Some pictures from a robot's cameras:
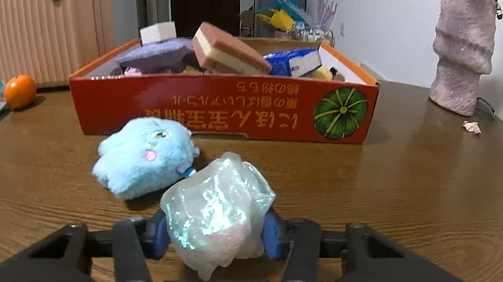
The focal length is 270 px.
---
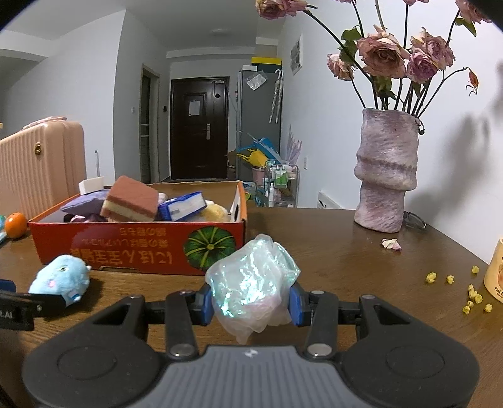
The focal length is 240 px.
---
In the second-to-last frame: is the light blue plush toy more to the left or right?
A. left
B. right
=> A.
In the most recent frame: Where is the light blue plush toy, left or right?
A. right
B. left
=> B.
